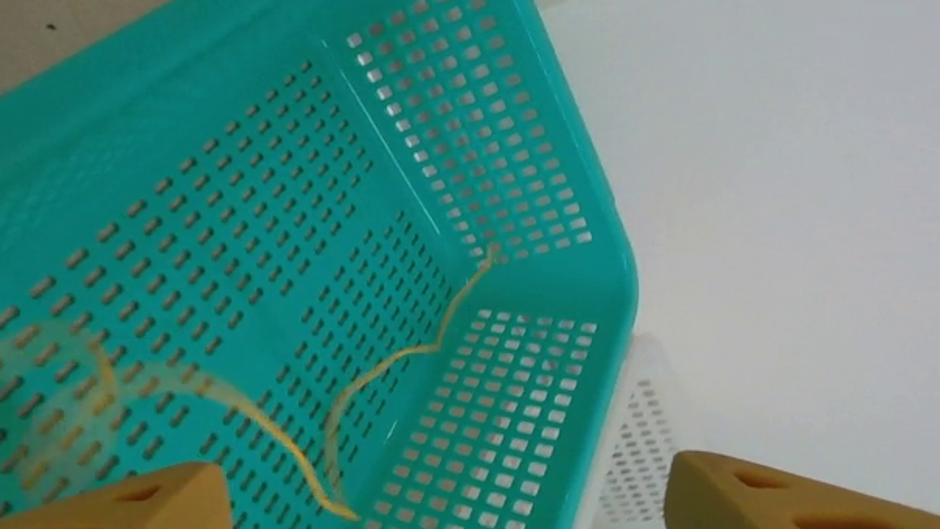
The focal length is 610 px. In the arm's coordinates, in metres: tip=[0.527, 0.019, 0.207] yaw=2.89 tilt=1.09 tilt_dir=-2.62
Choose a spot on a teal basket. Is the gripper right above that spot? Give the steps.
Teal basket: at (258, 189)
Going straight down, the gripper lands at: (8, 431)
Gap right in the image ≈ 0.086 m
Gap up in the image ≈ 0.106 m
Image right, in the arm's axes = (cos(yaw), sin(yaw)) = (cos(2.89), sin(2.89)) = (-0.969, 0.249)
Image up, in the arm's axes = (-sin(yaw), cos(yaw)) = (-0.249, -0.969)
Move = gap right * image right + gap up * image up = 0.086 * (-0.969, 0.249) + 0.106 * (-0.249, -0.969) = (-0.110, -0.081) m
Target = tip + move = (0.527, 0.019) + (-0.110, -0.081) = (0.417, -0.062) m
Length of the move = sqrt((-0.110)^2 + (-0.081)^2) = 0.137 m
Lined up (within 0.02 m)? 0.137 >= 0.02, so no
